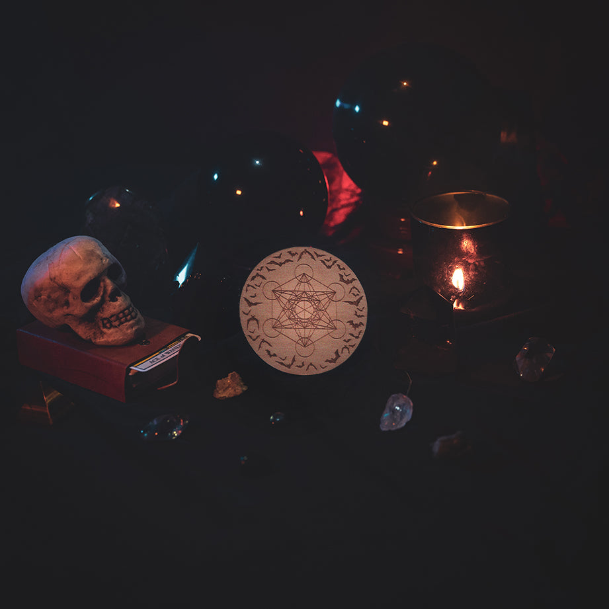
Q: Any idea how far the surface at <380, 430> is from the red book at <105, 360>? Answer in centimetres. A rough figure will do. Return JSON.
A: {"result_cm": 22}
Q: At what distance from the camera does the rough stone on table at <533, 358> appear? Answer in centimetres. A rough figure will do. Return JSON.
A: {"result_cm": 68}
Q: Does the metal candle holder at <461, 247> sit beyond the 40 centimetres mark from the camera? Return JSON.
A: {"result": true}
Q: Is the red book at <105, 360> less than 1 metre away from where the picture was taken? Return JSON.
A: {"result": true}
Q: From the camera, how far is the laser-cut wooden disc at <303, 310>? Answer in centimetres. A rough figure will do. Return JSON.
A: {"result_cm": 68}
